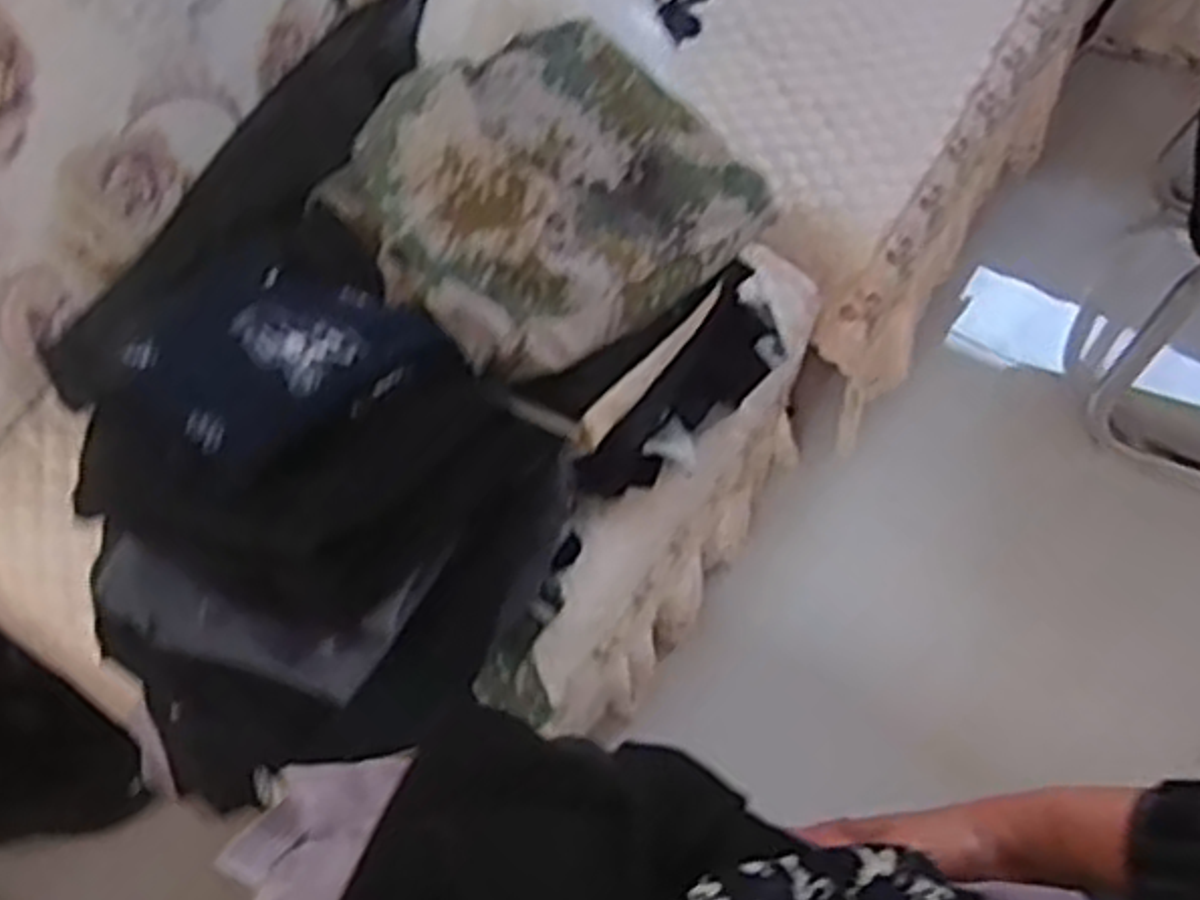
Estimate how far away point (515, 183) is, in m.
0.843
